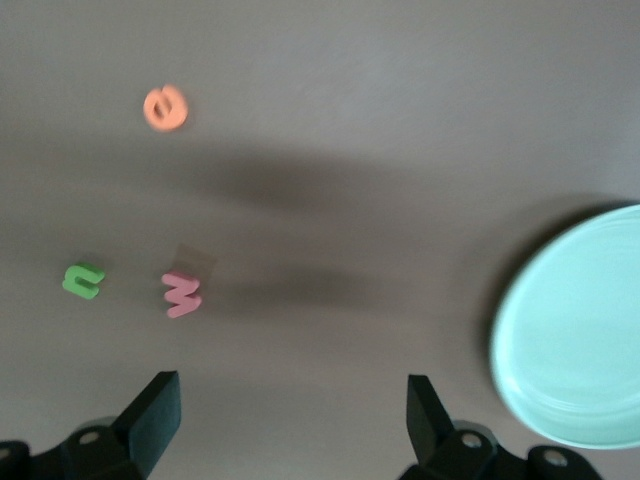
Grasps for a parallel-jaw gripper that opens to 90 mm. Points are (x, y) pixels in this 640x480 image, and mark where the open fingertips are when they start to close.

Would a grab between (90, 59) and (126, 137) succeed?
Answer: No

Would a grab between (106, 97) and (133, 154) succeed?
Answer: No

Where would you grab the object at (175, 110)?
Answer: [[149, 134], [187, 80]]

